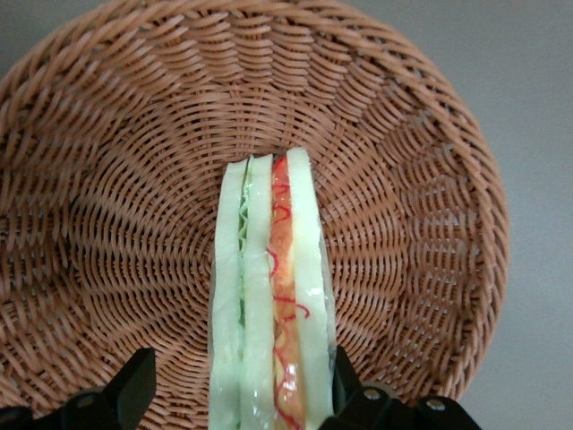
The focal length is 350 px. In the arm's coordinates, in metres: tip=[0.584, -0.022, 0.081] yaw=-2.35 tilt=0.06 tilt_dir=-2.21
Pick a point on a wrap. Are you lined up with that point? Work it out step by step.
Wrap: at (240, 390)
Going straight down, the gripper lands at: (263, 330)
Error right in the image: about -0.010 m
Error up in the image: about -0.017 m
Image right, in the arm's axes = (cos(yaw), sin(yaw)) = (cos(-2.35), sin(-2.35)) = (-0.703, -0.711)
Image up, in the arm's axes = (-sin(yaw), cos(yaw)) = (0.711, -0.703)
Move = error right * image right + error up * image up = -0.010 * (-0.703, -0.711) + (-0.017) * (0.711, -0.703) = (-0.005, 0.019) m
New position = tip + move = (0.584, -0.022) + (-0.005, 0.019) = (0.579, -0.003) m
Length of the move = sqrt((-0.005)^2 + 0.019^2) = 0.01965 m
Lined up (within 0.02 m)? 0.01965 < 0.02, so yes
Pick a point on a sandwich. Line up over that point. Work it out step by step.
Sandwich: at (269, 296)
Going straight down, the gripper lands at: (263, 330)
Error right in the image: about 0.004 m
Error up in the image: about 0.019 m
Image right, in the arm's axes = (cos(yaw), sin(yaw)) = (cos(-2.35), sin(-2.35)) = (-0.703, -0.711)
Image up, in the arm's axes = (-sin(yaw), cos(yaw)) = (0.711, -0.703)
Move = error right * image right + error up * image up = 0.004 * (-0.703, -0.711) + 0.019 * (0.711, -0.703) = (0.011, -0.016) m
New position = tip + move = (0.584, -0.022) + (0.011, -0.016) = (0.595, -0.038) m
Length of the move = sqrt(0.011^2 + (-0.016)^2) = 0.019 m
Lined up already (within 0.02 m)? 0.019 < 0.02, so yes
